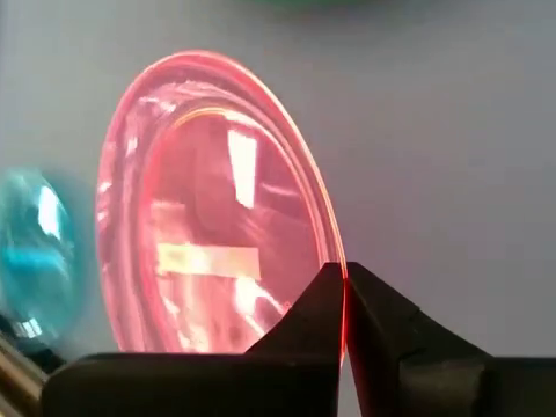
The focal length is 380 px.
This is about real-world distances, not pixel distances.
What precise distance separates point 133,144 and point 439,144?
216mm

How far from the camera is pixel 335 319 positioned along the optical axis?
0.225ft

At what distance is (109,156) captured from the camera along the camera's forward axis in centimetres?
29.7

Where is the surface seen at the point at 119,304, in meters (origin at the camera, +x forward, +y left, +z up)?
(0.295, 0.121, -0.073)

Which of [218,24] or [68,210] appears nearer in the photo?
[218,24]

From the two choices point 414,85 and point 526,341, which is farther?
point 414,85

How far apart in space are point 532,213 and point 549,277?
0.029 meters

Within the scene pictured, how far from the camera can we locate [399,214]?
7.42 inches

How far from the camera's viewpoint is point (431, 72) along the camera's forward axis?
0.180 metres

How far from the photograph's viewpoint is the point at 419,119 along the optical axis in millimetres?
183

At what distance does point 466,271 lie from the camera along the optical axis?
0.173 m

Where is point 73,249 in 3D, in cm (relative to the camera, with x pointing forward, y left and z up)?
(32.3, 17.0, -3.4)

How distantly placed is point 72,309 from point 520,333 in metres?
0.328

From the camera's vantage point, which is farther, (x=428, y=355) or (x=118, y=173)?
(x=118, y=173)

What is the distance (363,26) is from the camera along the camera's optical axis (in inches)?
7.78

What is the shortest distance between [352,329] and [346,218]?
120 millimetres

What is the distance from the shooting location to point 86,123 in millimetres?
316

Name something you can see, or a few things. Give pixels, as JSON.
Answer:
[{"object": "translucent pink plate", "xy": [209, 232]}]
